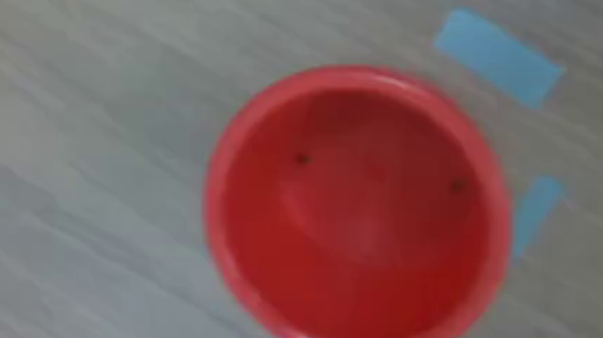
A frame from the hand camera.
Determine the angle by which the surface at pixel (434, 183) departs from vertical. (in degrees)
78 degrees
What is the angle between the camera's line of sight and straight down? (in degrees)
20 degrees
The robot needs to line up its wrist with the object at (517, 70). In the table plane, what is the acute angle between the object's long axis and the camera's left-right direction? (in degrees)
32 degrees
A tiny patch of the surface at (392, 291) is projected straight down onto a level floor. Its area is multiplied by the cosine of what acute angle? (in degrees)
88 degrees
